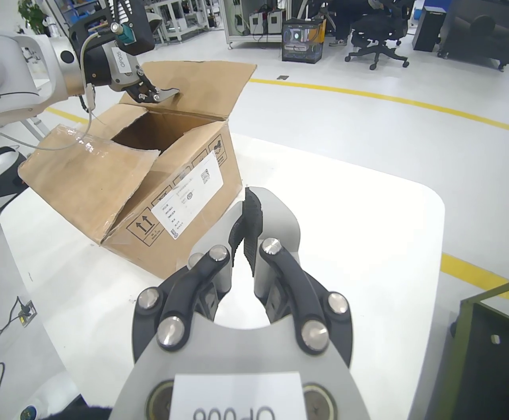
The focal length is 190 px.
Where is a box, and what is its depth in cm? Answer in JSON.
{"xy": [105, 185], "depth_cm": 22.0}
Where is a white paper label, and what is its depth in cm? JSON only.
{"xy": [121, 57], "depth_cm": 26.7}
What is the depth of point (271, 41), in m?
2.625
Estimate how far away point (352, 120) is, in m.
1.499
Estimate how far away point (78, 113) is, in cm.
235.3
